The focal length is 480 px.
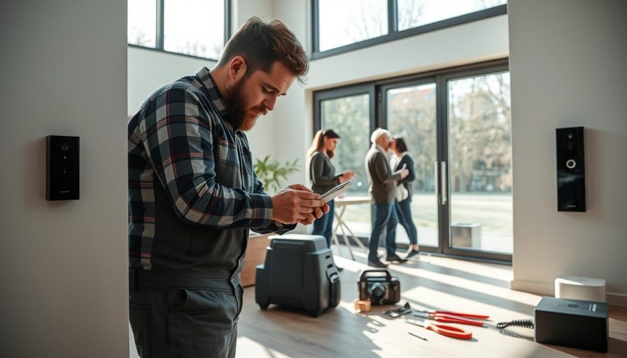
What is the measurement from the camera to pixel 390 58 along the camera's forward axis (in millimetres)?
6170

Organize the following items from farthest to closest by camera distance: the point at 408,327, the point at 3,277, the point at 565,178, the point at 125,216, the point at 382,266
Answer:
1. the point at 382,266
2. the point at 565,178
3. the point at 408,327
4. the point at 125,216
5. the point at 3,277

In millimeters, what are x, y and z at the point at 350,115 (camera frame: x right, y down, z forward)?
(531, -906, 6905)

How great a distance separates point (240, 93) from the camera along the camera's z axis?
1.17m

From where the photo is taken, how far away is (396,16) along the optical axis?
630cm

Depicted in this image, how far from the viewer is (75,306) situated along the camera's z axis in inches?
42.5

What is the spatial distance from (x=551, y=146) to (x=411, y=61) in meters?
2.34

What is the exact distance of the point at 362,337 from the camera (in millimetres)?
3016

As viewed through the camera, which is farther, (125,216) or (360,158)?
(360,158)

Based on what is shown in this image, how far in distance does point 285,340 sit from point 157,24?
513 centimetres

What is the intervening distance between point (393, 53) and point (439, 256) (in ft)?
8.59

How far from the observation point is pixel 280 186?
7.45m

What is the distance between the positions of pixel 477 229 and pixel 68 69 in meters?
5.28

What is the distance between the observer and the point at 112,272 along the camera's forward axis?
1.13m

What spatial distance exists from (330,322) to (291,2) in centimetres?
565

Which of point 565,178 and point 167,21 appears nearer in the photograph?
point 565,178

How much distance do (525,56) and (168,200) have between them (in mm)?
3953

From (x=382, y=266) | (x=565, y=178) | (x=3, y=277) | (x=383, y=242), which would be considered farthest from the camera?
(x=383, y=242)

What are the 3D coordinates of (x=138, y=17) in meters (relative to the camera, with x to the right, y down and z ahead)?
(-2.32, -2.13, 6.35)

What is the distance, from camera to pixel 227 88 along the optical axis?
1.18m

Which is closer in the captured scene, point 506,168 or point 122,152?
point 122,152

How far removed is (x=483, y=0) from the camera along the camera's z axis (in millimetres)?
5447

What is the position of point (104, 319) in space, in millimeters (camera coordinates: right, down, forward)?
(-488, 329, 1125)
